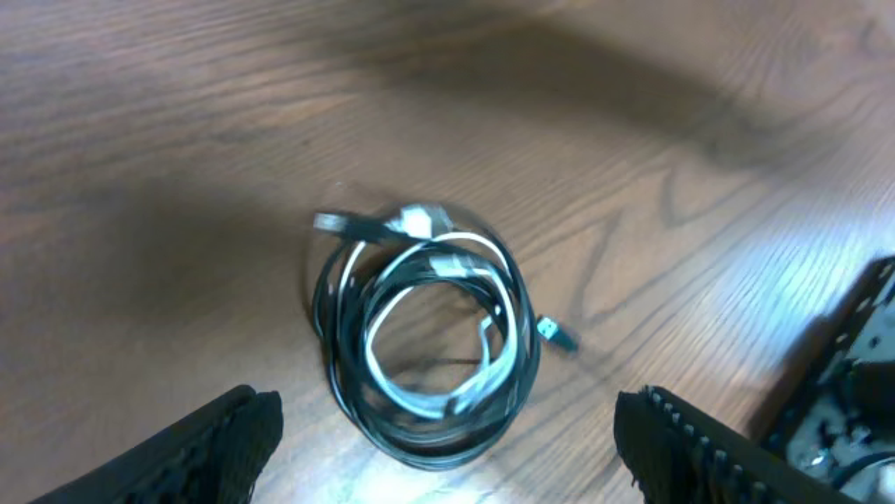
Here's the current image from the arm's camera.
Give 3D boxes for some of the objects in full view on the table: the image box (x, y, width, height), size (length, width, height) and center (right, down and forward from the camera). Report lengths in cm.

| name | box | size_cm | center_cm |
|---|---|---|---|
| black USB cable | [312, 204, 264, 266] | [17.3, 14.9, 2.2] | [-1.1, 3.5, 28.6] |

